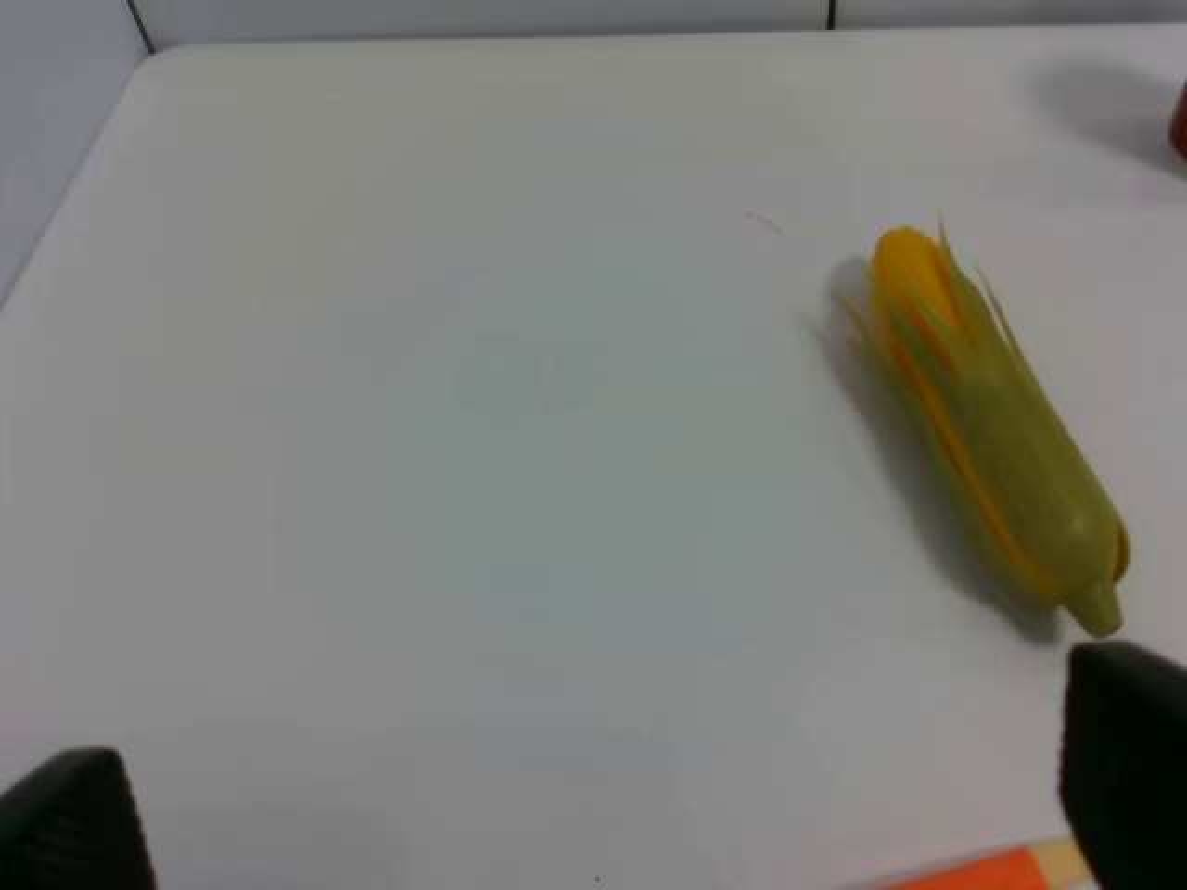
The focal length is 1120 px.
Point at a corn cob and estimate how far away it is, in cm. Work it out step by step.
Location: (993, 436)
Opposite edges: (935, 469), (1048, 405)
Apparent span = sqrt((1048 - 935)^2 + (469 - 405)^2) = 130 px
Physical span: about 4.8 cm
Depth = focal length * physical span / apparent span = 1120 * 4.8 / 130 = 41.4 cm
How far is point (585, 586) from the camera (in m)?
0.42
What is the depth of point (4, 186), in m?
0.54
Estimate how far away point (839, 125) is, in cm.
60.8
